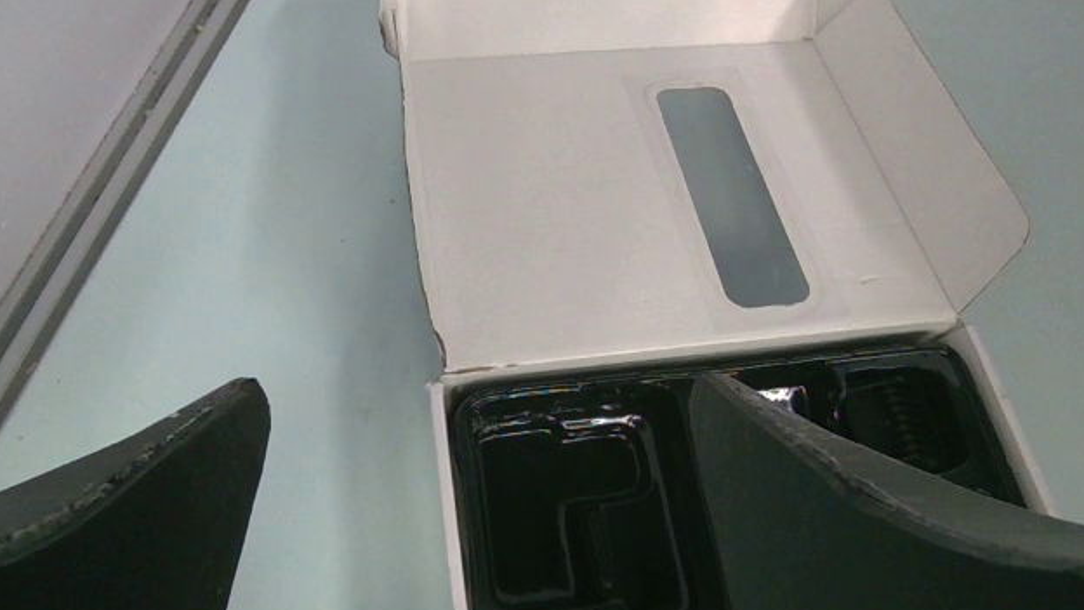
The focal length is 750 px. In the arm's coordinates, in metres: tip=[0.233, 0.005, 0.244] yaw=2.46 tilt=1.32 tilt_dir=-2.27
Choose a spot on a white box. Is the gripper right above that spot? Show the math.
White box: at (537, 40)
Spot straight below the gripper: (457, 533)
Error right in the picture ≈ 0.046 m
Error up in the picture ≈ 0.294 m
Picture right, in the arm's axes = (cos(yaw), sin(yaw)) = (cos(2.46), sin(2.46)) = (-0.777, 0.630)
Picture up, in the arm's axes = (-sin(yaw), cos(yaw)) = (-0.630, -0.777)
Move = error right × picture right + error up × picture up = 0.046 × (-0.777, 0.630) + 0.294 × (-0.630, -0.777) = (-0.221, -0.199) m
New position = tip + move = (0.233, 0.005) + (-0.221, -0.199) = (0.012, -0.194) m
Distance to move = √((-0.221)² + (-0.199)²) = 0.297 m
Lined up (within 0.02 m)? 0.297 ≥ 0.02, so no
